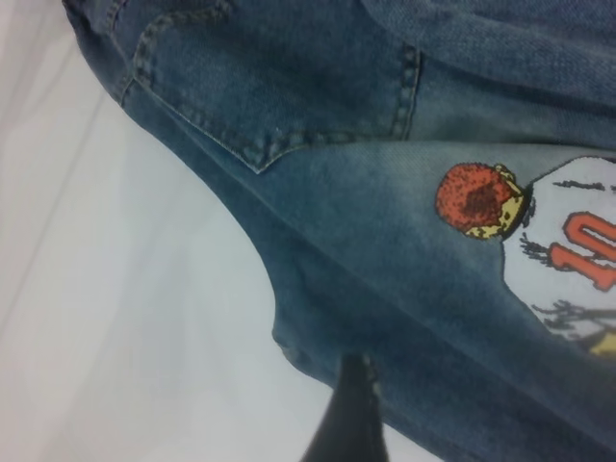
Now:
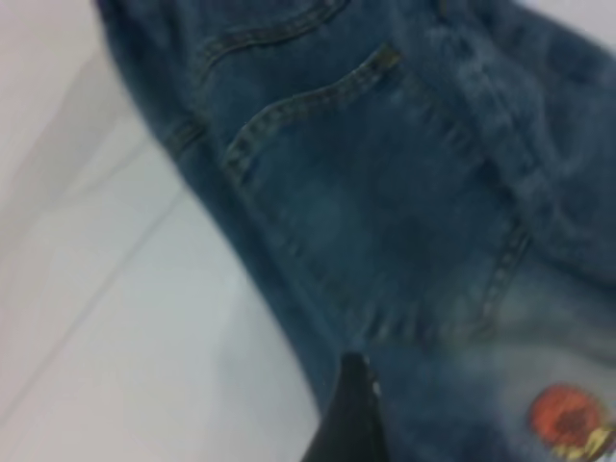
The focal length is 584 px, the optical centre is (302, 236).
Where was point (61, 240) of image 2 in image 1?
[32, 140]
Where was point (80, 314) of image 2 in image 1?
[58, 202]
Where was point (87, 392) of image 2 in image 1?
[76, 268]
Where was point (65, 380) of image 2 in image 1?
[58, 262]
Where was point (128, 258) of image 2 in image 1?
[87, 142]
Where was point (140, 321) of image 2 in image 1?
[106, 197]
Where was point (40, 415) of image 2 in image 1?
[45, 296]
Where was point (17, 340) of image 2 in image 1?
[15, 237]
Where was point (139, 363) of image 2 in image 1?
[112, 233]
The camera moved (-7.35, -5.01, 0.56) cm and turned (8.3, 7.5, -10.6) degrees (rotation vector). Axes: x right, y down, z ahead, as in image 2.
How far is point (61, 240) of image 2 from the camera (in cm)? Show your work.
Match in image 1: (32, 140)
Lens distortion: small
Corrected for the turn = (32, 140) rotated by (-8.3, -7.5, 10.6) degrees = (-44, 164)
Disparity in x = -44 - 61 = -105 px
Pixels from centre = -44 - 302 = -346 px
Depth = (focal length · move right - pixels from centre · move ahead) / disparity = (584 · (-7.35) - (-346) · 0.56) / (-105) = (-4292.4 - (-193.76)) / (-105) = -4098.64 / (-105) = 39.0 cm
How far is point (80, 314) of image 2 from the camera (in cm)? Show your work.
Match in image 1: (58, 202)
Lens distortion: small
Corrected for the turn = (58, 202) rotated by (-8.3, -7.5, 10.6) degrees = (-33, 232)
Disparity in x = -33 - 80 = -113 px
Pixels from centre = -33 - 302 = -335 px
Depth = (focal length · move right - pixels from centre · move ahead) / disparity = (584 · (-7.35) - (-335) · 0.56) / (-113) = (-4292.4 - (-187.6)) / (-113) = -4104.8 / (-113) = 36.3 cm
